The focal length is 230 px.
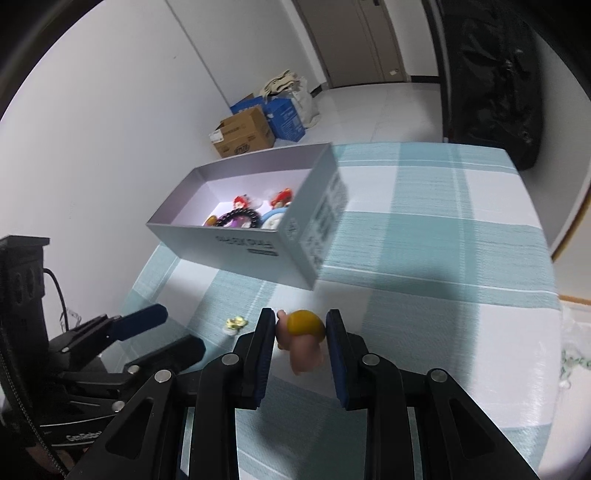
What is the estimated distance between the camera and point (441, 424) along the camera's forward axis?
42 mm

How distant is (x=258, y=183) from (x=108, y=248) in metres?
0.87

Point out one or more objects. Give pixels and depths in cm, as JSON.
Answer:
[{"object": "yellow cap", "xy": [303, 336], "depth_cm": 10.5}]

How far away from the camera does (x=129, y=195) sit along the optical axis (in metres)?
0.73

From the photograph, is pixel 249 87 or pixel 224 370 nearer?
pixel 224 370

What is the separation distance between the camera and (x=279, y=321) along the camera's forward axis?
0.11 m

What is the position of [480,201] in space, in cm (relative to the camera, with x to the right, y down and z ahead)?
(15.2, -4.7, 14.6)

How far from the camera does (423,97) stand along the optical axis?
124.2cm

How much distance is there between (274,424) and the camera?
10.8 cm

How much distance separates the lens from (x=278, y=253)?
130 mm

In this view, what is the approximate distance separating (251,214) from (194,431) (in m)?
0.19

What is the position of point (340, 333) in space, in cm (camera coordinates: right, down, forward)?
(1.7, 3.4, 9.4)

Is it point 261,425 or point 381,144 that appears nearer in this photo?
point 261,425

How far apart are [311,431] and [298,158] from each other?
0.20 meters

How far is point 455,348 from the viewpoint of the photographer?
9.9 cm

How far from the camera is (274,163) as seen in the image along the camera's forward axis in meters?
0.20

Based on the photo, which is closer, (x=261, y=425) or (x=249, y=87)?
(x=261, y=425)

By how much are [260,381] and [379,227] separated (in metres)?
0.14
